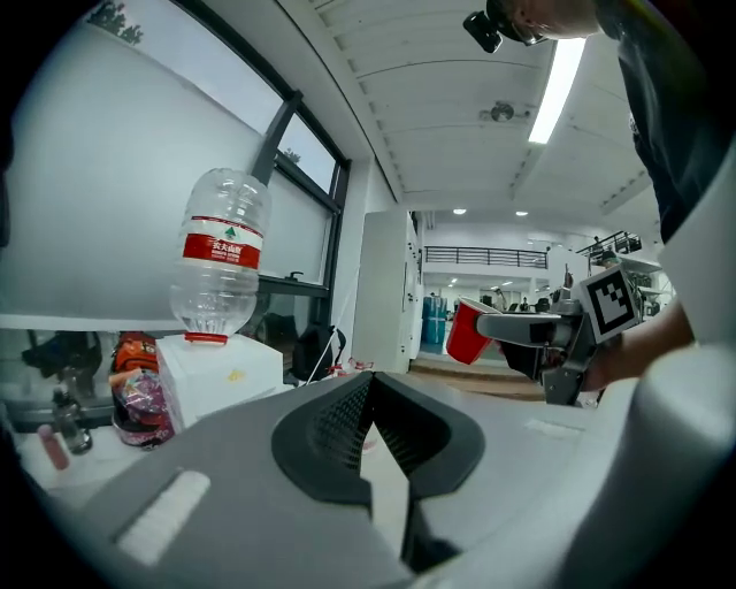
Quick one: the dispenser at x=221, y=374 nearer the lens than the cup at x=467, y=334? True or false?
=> false
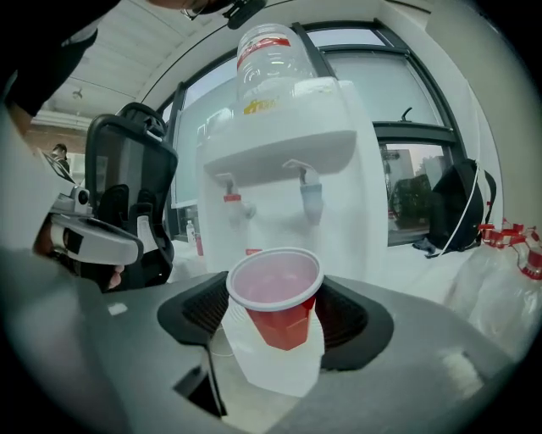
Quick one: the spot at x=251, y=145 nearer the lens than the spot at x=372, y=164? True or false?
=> false
